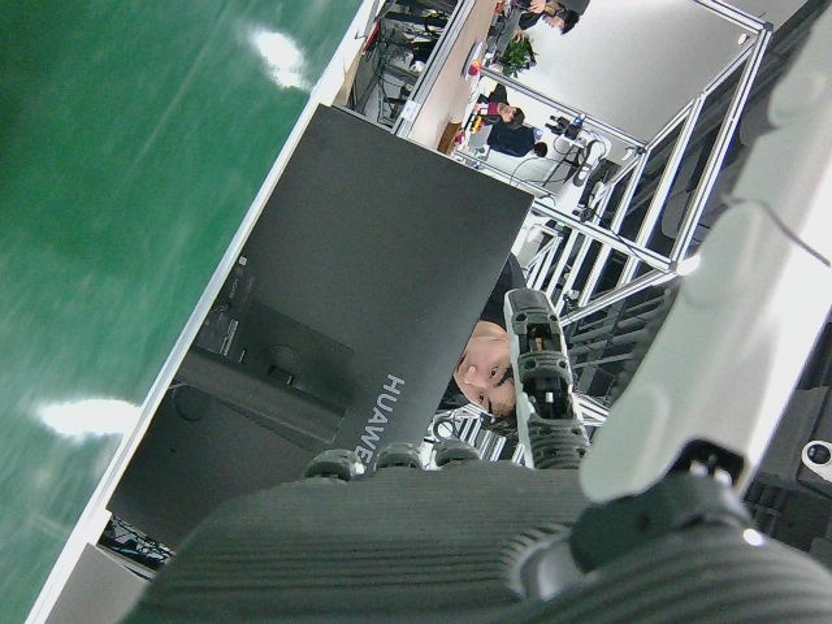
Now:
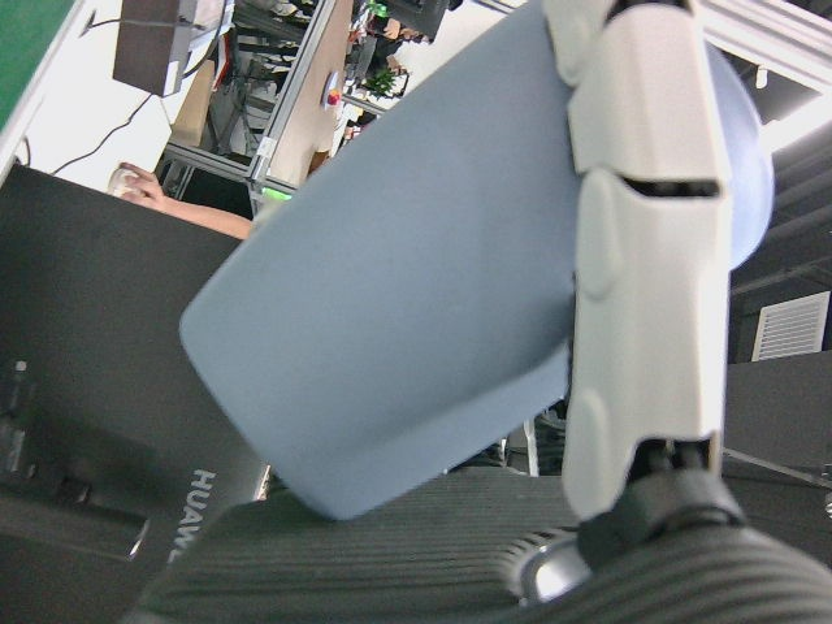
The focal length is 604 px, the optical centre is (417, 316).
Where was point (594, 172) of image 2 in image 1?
moved
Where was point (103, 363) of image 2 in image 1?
[316, 266]
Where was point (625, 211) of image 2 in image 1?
moved
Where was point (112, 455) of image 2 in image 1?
[314, 352]
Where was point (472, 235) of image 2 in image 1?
out of view
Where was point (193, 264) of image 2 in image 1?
[408, 181]
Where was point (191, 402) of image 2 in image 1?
[391, 311]
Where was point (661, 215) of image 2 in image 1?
moved
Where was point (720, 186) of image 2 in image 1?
out of view
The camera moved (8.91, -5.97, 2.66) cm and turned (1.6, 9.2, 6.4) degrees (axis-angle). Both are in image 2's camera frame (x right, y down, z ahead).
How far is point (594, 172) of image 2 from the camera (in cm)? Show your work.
Match in image 1: it moved, so can't triangulate
Estimated depth ≈ 8.1 cm
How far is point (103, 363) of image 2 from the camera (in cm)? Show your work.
Match in image 1: (316, 266)
Lens distortion: small
Corrected for the turn = (316, 266) rotated by (-1.6, -9.2, -6.4) degrees = (209, 299)
Shift in x = 209 - 103 = 106 px
Pixels from centre = 209 - 417 = -208 px
Depth = (focal length × move right - pixels from centre × move ahead) / shift = (604 × 8.91 - (-208) × 2.66) / 106 = (5381.64 - (-553.28)) / 106 = 5934.92 / 106 = 56.0 cm
